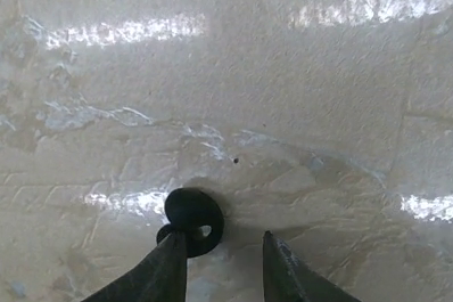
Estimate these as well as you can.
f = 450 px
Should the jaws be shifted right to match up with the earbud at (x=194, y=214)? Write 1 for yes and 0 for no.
0
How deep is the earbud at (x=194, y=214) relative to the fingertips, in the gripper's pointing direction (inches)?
~0.5 inches
